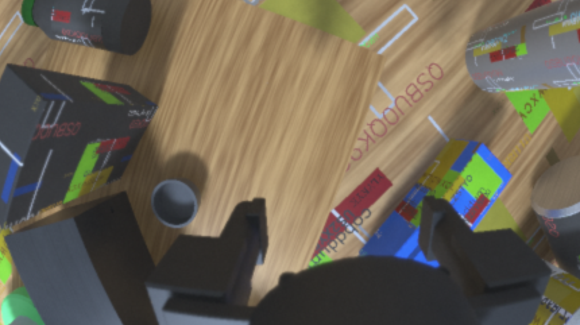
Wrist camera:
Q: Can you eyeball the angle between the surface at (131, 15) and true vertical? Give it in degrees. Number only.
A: 1
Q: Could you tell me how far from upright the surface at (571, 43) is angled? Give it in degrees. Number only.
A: 0
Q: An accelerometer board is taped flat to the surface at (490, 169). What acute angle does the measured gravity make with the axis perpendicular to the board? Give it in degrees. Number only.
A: 0
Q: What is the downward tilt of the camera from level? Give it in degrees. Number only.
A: 82
